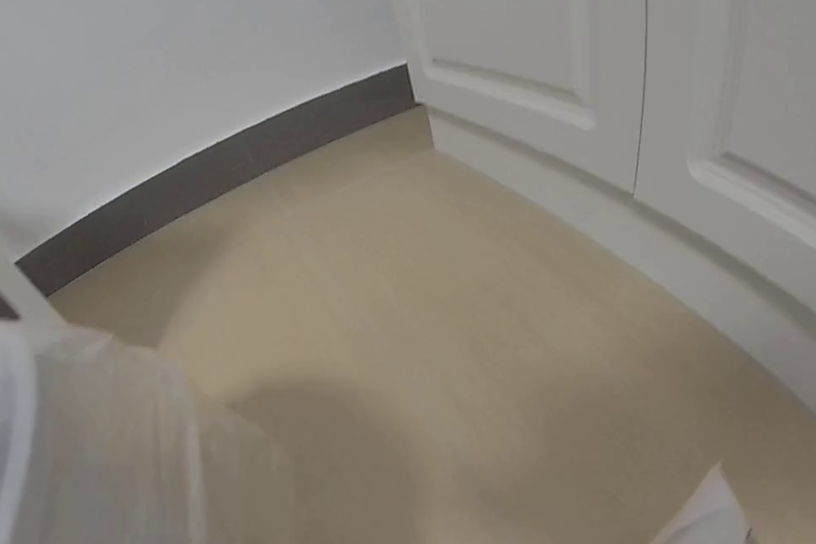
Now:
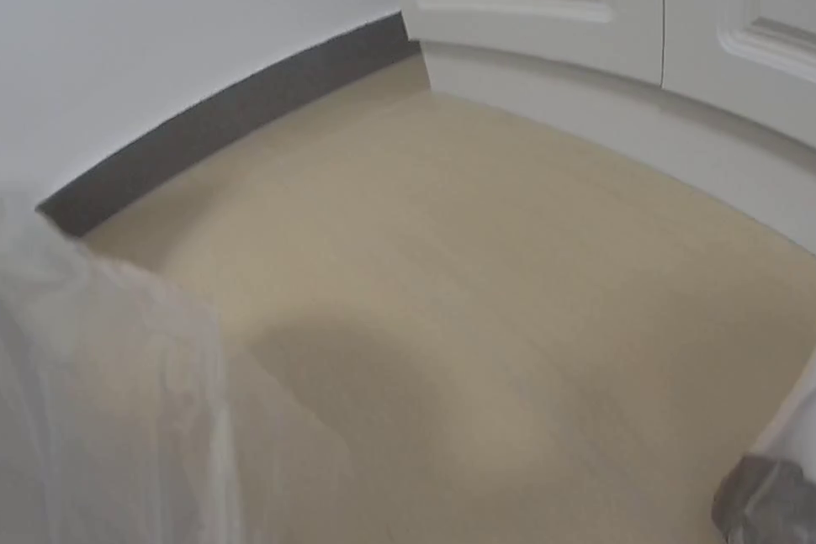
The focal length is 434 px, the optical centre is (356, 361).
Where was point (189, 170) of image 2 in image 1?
[203, 207]
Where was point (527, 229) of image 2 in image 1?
[496, 320]
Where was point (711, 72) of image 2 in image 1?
[678, 193]
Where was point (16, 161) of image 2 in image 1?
[41, 190]
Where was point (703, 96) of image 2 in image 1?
[669, 212]
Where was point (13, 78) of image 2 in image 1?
[39, 114]
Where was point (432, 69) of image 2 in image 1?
[436, 130]
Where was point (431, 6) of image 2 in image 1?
[436, 77]
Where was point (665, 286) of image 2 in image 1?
[607, 390]
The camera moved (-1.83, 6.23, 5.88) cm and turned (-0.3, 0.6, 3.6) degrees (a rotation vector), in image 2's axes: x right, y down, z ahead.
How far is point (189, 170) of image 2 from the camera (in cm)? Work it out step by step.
Same point in image 1: (203, 207)
Lens distortion: too large to triangulate
Depth by eye ≈ 69.5 cm
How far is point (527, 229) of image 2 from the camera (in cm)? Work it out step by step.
Same point in image 1: (496, 320)
Lens distortion: too large to triangulate
Depth by eye ≈ 34.3 cm
